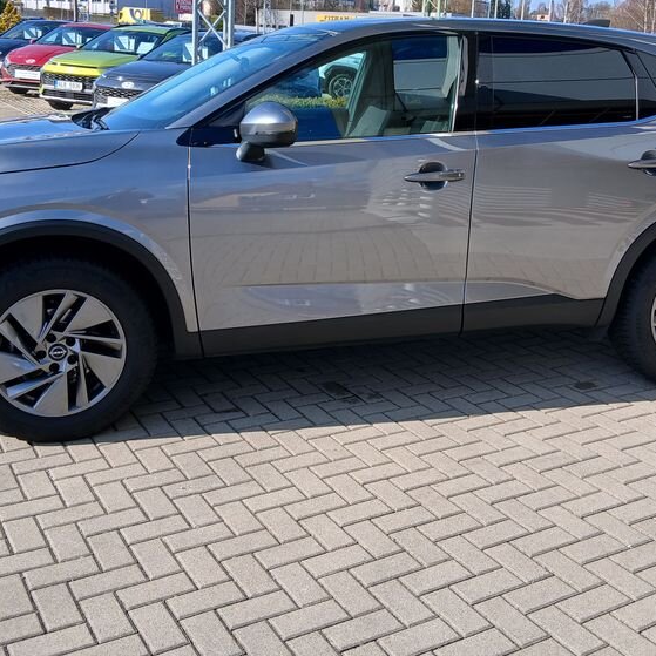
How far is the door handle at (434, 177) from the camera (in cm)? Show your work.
Opposite edges: (404, 178), (464, 174)
Actual span ≈ 23.1 cm
Span in the image = √((464 - 404)² + (178 - 174)²) = 60 px
Focal length ≈ 900 px
Distance = focal length × actual span / span in the image = 900 × 23.1 / 60 = 346.5 cm
